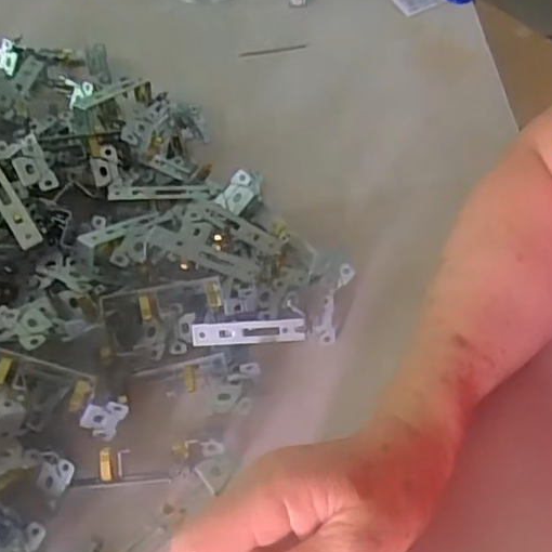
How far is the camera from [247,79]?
597 millimetres

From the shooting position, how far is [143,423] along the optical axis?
380 millimetres

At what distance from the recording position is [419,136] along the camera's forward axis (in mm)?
519

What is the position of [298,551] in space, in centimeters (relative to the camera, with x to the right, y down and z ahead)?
(1.0, 11.7, 26.0)

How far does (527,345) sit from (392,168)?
0.199 m

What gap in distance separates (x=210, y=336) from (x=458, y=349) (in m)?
0.150

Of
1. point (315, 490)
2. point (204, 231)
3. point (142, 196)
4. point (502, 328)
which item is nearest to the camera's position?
point (315, 490)

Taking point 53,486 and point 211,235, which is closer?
point 53,486

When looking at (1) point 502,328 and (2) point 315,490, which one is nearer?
(2) point 315,490

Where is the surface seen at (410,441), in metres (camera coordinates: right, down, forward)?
(0.065, 0.079, 0.291)

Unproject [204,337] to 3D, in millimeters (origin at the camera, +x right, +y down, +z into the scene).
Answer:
(-42, 38, 388)

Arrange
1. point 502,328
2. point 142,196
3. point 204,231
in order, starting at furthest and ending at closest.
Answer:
1. point 142,196
2. point 204,231
3. point 502,328

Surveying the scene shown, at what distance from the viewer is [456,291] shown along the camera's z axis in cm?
35.0

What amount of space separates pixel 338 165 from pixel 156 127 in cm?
13.8

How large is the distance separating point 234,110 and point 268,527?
39.5 centimetres

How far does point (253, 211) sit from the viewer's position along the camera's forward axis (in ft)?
1.477

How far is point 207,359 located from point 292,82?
12.47 inches

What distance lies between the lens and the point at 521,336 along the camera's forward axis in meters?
0.348

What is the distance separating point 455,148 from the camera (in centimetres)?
51.3

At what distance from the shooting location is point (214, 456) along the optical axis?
34.9 centimetres

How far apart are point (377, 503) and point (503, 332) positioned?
131mm

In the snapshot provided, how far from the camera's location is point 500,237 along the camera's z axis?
35.6cm

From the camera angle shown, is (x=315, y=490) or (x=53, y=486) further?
(x=53, y=486)
